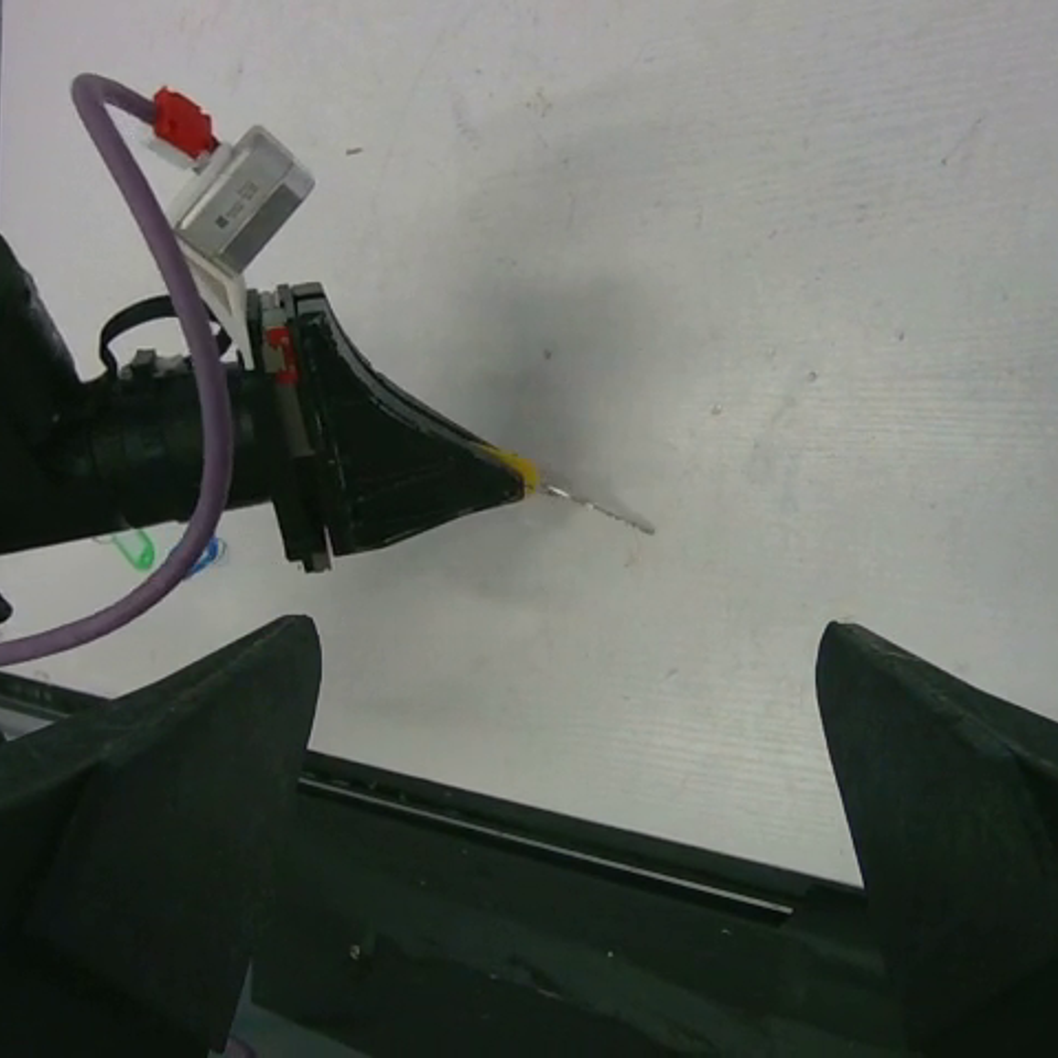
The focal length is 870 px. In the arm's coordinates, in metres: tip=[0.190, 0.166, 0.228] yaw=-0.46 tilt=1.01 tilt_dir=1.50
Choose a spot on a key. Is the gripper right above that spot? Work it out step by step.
Key: at (600, 508)
Spot straight below the gripper: (870, 589)
Offset right in the image: about -0.122 m
Offset up in the image: about 0.035 m
Image right, in the arm's axes = (cos(yaw), sin(yaw)) = (cos(-0.46), sin(-0.46)) = (0.896, -0.444)
Image up, in the arm's axes = (-sin(yaw), cos(yaw)) = (0.444, 0.896)
Move = offset right * image right + offset up * image up = -0.122 * (0.896, -0.444) + 0.035 * (0.444, 0.896) = (-0.094, 0.086) m
Target = tip + move = (0.190, 0.166) + (-0.094, 0.086) = (0.096, 0.252) m
Distance to move = sqrt((-0.094)^2 + 0.086^2) = 0.127 m
Lined up (within 0.02 m)? 0.127 >= 0.02, so no
